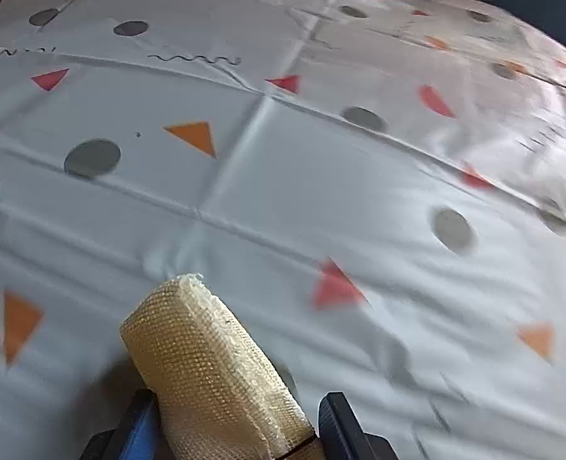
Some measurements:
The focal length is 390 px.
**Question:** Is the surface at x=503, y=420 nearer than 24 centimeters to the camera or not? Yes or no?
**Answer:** Yes

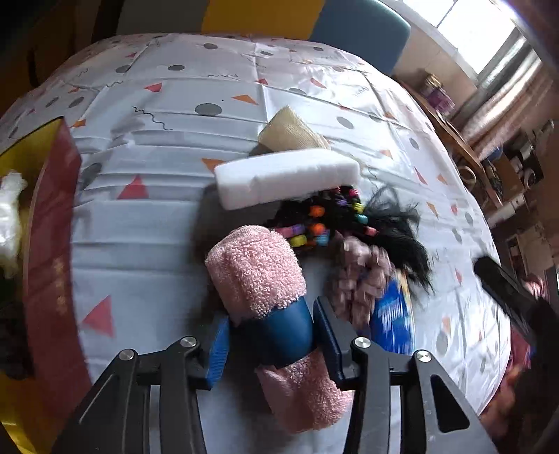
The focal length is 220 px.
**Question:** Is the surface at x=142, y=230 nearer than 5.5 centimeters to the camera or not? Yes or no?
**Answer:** No

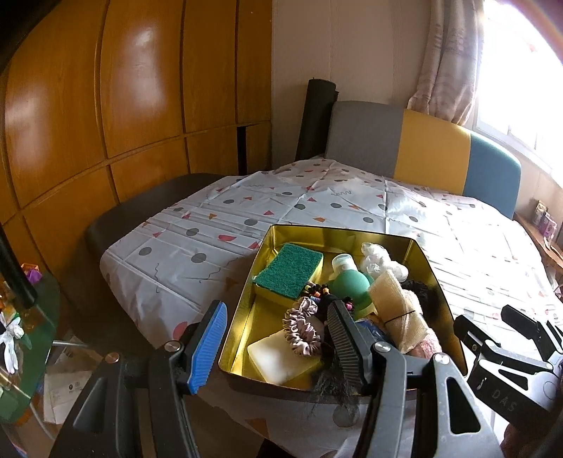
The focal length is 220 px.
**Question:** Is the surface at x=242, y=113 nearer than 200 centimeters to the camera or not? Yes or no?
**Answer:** Yes

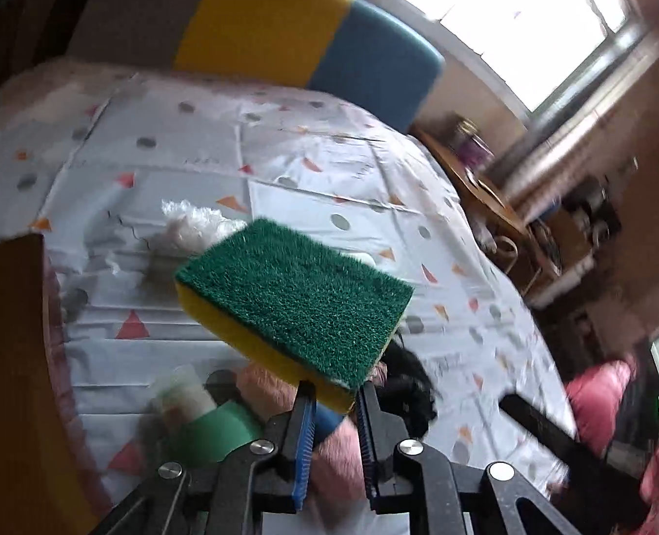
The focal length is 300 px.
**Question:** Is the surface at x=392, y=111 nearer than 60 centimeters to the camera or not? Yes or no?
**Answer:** No

